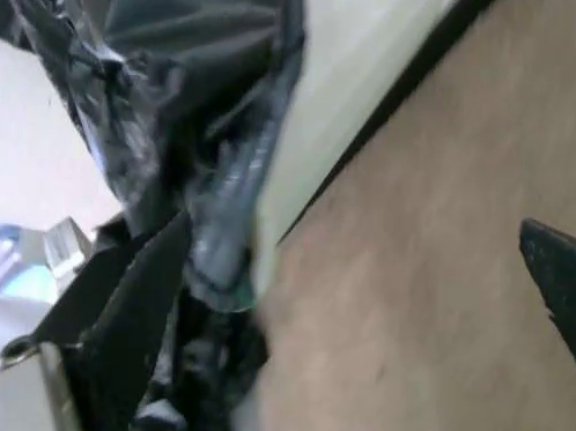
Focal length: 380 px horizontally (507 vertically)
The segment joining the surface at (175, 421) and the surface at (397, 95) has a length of 30 inches.
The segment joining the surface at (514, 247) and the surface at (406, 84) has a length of 11 inches.
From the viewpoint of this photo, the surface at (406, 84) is 25 inches away.
